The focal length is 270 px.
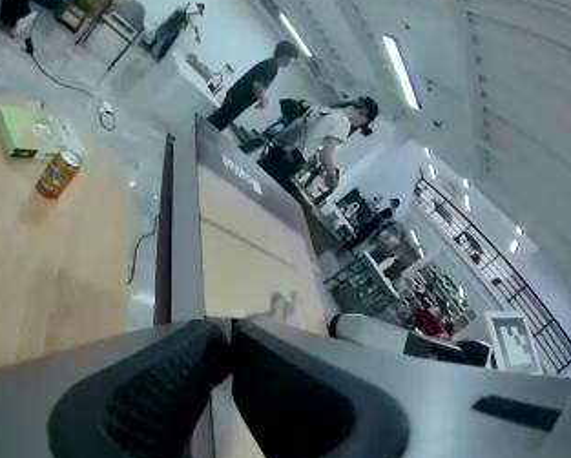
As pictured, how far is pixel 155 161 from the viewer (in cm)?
215.3

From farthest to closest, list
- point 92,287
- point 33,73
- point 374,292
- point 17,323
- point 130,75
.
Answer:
1. point 374,292
2. point 130,75
3. point 33,73
4. point 92,287
5. point 17,323

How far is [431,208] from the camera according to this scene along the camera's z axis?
5.592 metres

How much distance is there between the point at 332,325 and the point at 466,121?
14.065 feet

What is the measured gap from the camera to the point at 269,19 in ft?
15.845

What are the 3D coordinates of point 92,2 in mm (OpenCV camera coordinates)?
(-2254, -2791, 2150)

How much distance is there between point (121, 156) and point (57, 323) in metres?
1.717

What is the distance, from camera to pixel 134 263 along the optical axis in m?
1.265

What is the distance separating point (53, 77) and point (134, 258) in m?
1.688

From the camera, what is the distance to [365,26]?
3.756 meters

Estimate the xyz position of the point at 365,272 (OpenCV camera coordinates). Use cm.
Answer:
(132.7, 72.7, 467.1)

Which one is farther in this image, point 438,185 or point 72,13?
point 438,185

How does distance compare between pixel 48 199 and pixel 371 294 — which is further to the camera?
pixel 371 294

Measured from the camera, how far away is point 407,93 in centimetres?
370.6

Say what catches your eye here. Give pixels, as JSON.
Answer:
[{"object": "book", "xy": [249, 254]}]

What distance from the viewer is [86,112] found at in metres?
1.630

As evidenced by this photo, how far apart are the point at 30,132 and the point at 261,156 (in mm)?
1523

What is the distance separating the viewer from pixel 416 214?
223.47 inches
